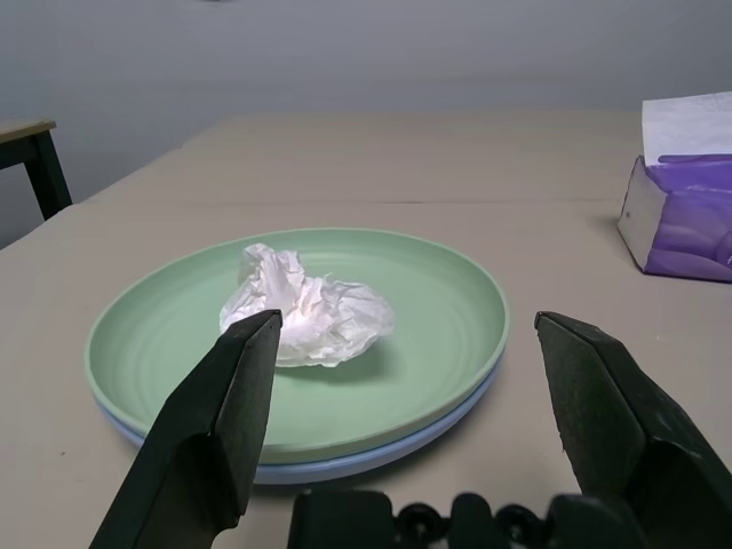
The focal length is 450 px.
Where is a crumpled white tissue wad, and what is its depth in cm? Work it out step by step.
Location: (309, 309)
Edge pixels: (281, 366), (324, 277)
Size in pixels = √((324 - 281)² + (366 - 277)²) = 99 px
Actual size ≈ 4.4 cm
Distance = focal length × actual size / size in pixels = 450 × 4.4 / 99 = 20.0 cm
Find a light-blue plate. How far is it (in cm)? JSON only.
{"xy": [353, 461], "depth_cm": 14.3}
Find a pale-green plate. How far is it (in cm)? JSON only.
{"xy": [436, 286], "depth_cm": 24.3}
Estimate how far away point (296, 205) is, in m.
0.436
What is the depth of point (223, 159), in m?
0.632
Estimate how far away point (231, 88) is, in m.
1.293
